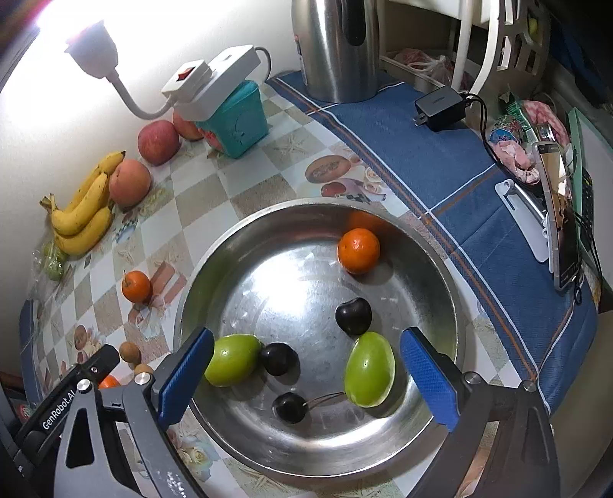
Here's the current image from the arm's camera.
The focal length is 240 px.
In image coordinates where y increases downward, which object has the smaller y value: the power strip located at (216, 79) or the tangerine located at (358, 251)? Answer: The power strip
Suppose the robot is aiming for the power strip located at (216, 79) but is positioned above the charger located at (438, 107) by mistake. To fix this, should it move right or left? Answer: Left
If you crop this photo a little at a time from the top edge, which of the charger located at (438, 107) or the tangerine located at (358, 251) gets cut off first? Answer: The charger
